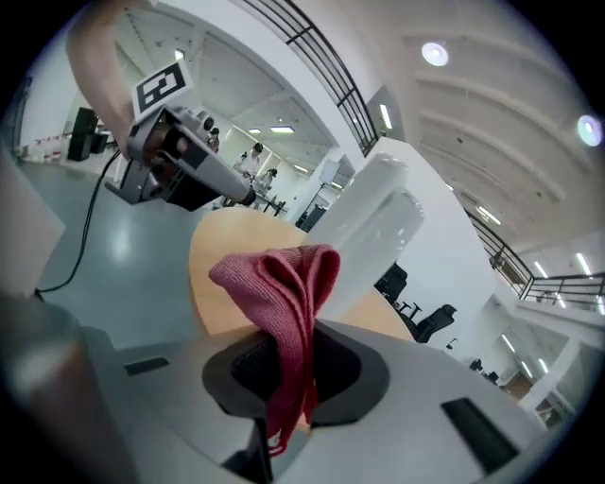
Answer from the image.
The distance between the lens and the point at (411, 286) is 230 cm.
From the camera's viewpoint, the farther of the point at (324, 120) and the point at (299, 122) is the point at (299, 122).
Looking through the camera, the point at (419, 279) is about 224 cm away.
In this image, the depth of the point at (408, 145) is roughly 252 cm.
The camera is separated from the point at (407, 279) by 237 cm.
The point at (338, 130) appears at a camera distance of 238 cm.
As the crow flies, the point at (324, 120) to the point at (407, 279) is 342 cm.
